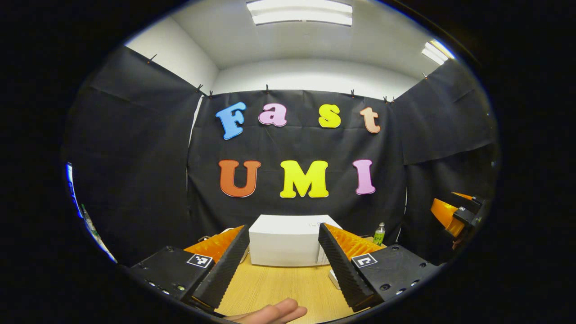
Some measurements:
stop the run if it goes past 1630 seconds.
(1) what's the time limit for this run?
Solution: the run should stop after 1630 seconds.
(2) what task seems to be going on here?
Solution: not clear, maybe a gripper demo or test
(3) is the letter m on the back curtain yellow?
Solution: yes, it's yellow
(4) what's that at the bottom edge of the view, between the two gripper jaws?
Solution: a person's hand
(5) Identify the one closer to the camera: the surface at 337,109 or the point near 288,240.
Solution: Of the point near 288,240 and the surface at 337,109, the one nearer the lens is the point near 288,240.
